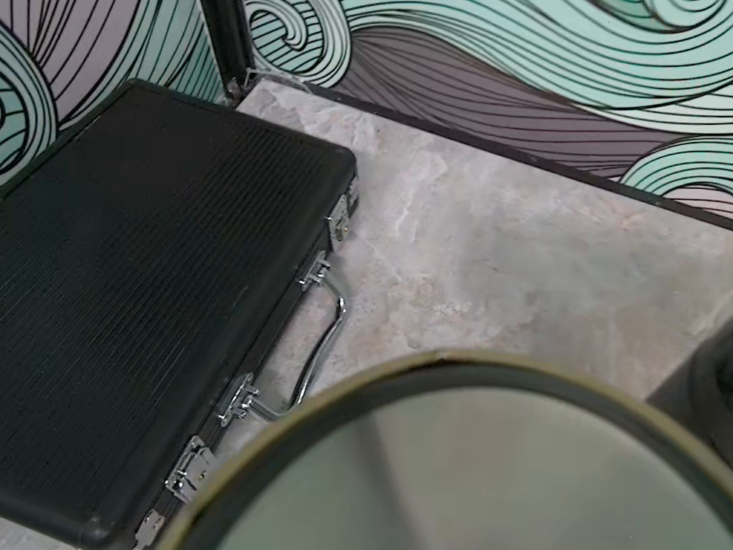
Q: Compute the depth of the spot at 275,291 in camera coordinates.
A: About 36.4 cm from the camera.
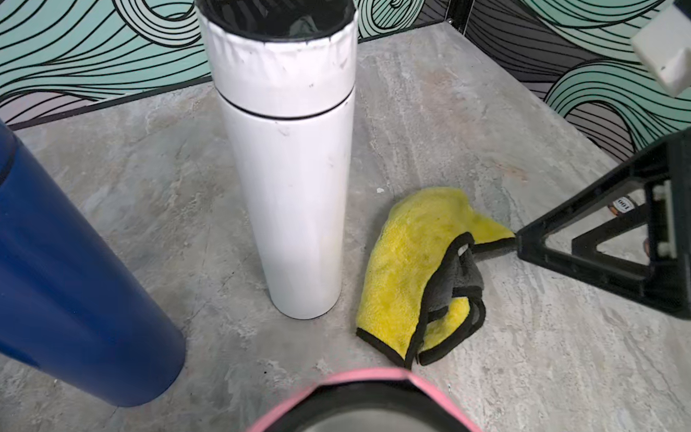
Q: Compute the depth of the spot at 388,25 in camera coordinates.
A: About 63.3 cm from the camera.
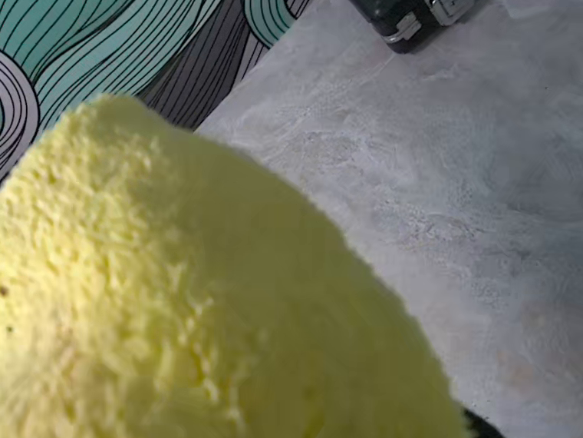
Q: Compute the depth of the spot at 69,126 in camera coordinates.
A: About 6.1 cm from the camera.
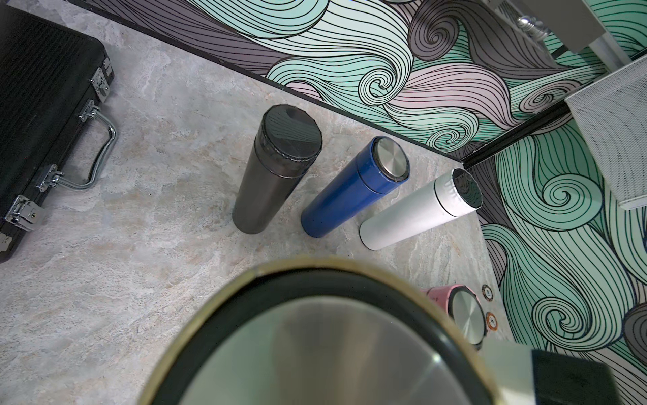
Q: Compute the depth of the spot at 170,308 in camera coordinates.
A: About 31.0 cm from the camera.
